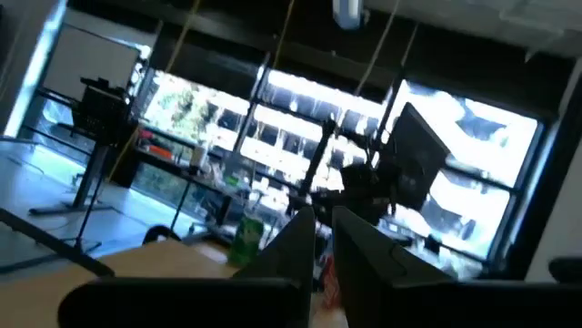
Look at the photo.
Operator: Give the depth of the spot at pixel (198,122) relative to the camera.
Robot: Roughly 346 cm.
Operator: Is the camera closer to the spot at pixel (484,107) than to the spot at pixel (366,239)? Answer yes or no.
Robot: No
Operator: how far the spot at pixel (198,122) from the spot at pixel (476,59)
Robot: That's roughly 302 cm.
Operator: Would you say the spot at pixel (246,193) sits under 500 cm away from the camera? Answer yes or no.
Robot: Yes
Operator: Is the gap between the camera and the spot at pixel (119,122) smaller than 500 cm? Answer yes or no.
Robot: Yes
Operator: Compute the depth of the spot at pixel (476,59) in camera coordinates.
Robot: The camera is 286 cm from the spot at pixel (476,59).
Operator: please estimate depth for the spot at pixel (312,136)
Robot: 324 cm.
